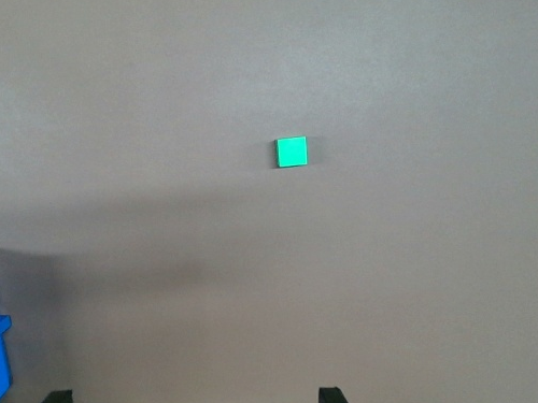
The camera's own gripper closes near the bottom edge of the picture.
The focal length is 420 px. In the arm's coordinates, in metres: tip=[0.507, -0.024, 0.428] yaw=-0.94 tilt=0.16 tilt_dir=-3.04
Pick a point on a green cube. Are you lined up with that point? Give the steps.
Green cube: at (292, 148)
Where the gripper would land: (237, 210)
Gap right in the picture ≈ 0.070 m
Gap up in the picture ≈ 0.084 m
Picture right, in the arm's axes = (cos(yaw), sin(yaw)) = (cos(-0.94), sin(-0.94)) = (0.590, -0.808)
Picture up, in the arm's axes = (-sin(yaw), cos(yaw)) = (0.808, 0.590)
Move = gap right * picture right + gap up * picture up = 0.070 * (0.590, -0.808) + 0.084 * (0.808, 0.590) = (0.109, -0.007) m
Goal = tip + move = (0.507, -0.024) + (0.109, -0.007) = (0.616, -0.031) m
Distance to move = sqrt(0.109^2 + (-0.007)^2) = 0.109 m
Lined up (within 0.02 m)? 0.109 >= 0.02, so no
